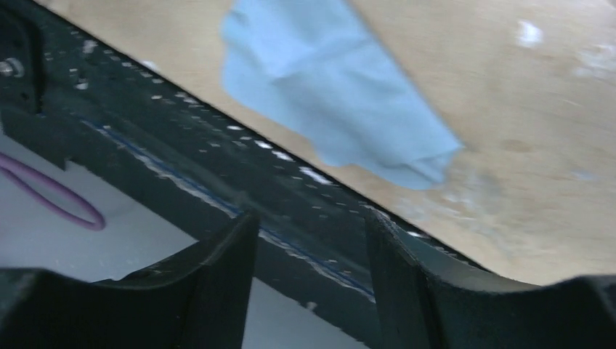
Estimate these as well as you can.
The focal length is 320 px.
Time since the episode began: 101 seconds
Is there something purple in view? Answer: Yes, there is.
Which is the far one, the light blue cloth at (x=335, y=87) or pixel (x=394, y=256)? Answer: The light blue cloth at (x=335, y=87)
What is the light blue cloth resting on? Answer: The light blue cloth is on the tan, speckled surface.
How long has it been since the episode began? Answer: 101 seconds
From where the camera sits, does pixel (x=224, y=113) lie nearer than pixel (x=524, y=188)? True or false? Answer: False
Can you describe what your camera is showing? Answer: A light blue cloth lies on a tan, speckled surface beside a dark edge, with a purple loop over a pale area at the left and dark gripper fingers at the bottom.
